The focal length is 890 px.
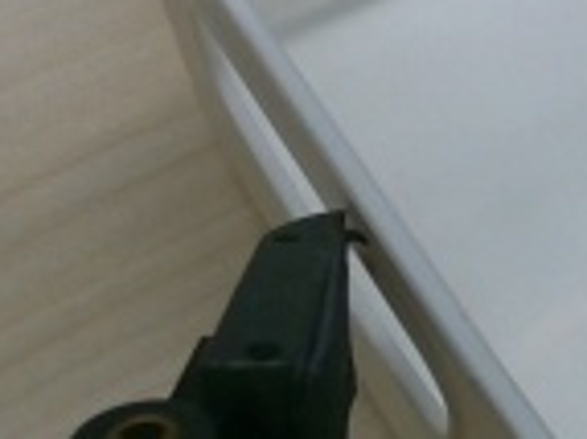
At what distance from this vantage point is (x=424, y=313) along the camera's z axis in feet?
0.27

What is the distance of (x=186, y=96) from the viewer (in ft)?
0.73

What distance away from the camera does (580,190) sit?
197 mm

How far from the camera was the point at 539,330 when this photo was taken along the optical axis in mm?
182

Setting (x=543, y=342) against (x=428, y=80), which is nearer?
(x=543, y=342)

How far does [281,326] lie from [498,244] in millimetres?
123

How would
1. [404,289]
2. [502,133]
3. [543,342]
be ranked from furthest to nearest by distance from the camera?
[502,133]
[543,342]
[404,289]

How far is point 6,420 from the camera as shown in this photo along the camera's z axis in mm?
184

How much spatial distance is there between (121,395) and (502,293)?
80 mm

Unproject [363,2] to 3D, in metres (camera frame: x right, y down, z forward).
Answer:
(0.018, -0.055, 0.227)

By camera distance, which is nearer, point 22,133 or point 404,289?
point 404,289

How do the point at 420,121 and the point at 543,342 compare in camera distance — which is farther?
the point at 420,121

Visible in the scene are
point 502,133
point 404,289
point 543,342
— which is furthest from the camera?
point 502,133

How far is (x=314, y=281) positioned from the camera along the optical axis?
0.09 m

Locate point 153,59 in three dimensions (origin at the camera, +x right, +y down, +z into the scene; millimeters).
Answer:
(-33, -39, 227)

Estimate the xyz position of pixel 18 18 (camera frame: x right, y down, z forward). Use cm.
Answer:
(-6.8, -5.1, 23.9)

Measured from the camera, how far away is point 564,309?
0.18 m

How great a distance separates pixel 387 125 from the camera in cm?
21.0

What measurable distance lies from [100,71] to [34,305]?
63mm

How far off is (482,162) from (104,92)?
0.09 meters

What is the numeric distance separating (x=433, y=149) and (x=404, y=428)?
0.07 m

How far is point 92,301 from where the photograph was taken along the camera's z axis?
0.20 m
